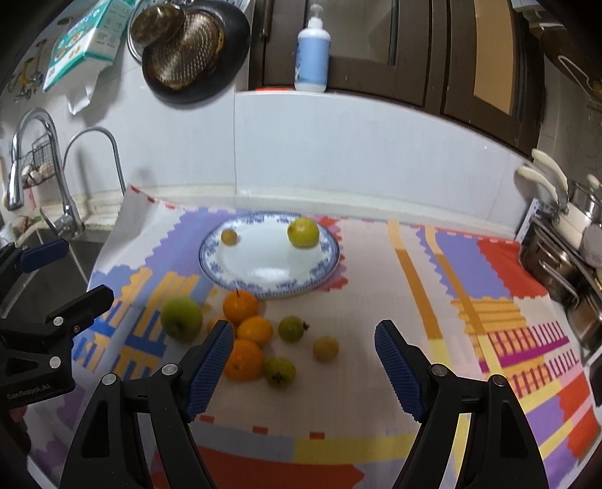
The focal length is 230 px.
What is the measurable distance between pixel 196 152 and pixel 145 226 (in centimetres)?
18.7

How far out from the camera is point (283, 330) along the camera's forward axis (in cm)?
23.1

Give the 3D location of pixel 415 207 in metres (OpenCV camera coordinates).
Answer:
(0.230, -0.108, 0.435)

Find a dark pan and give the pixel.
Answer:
(196, 49)

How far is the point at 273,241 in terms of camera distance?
38.5cm

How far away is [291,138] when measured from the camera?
0.375 m

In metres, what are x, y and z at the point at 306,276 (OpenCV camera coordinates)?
(0.003, 0.024, 0.310)

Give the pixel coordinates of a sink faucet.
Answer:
(15,185)

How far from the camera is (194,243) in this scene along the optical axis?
37.1cm

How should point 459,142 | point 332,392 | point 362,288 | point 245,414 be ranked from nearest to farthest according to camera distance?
point 245,414 < point 332,392 < point 362,288 < point 459,142

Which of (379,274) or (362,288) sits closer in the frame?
(362,288)

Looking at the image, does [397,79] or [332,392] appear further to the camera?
[397,79]

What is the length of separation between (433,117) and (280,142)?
29.4cm

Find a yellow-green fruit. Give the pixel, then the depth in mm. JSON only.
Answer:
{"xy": [302, 233], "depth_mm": 350}

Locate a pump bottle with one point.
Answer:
(313, 56)

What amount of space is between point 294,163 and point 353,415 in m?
0.400

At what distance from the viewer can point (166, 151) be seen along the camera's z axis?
387mm

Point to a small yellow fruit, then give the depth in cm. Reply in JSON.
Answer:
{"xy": [228, 237], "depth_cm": 35.9}

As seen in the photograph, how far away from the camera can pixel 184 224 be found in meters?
0.416

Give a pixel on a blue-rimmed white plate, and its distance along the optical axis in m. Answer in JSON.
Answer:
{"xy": [326, 267], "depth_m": 0.326}

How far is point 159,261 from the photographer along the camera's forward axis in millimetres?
327

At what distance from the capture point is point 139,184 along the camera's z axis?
0.431 m

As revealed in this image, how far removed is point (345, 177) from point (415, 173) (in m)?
0.142
